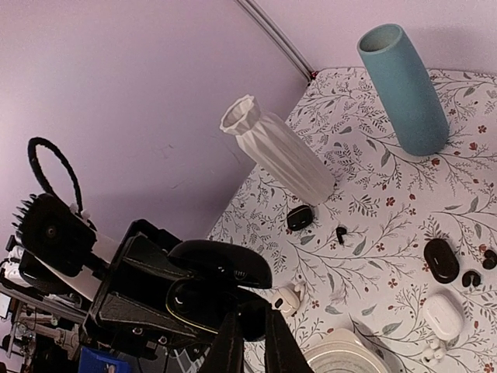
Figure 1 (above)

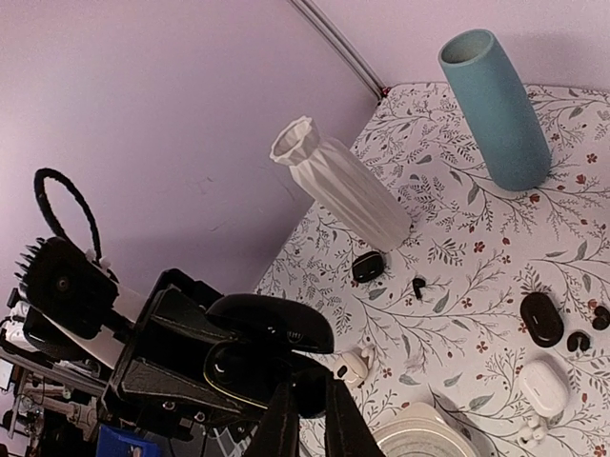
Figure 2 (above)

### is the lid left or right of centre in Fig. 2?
right

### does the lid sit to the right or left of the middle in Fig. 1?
right

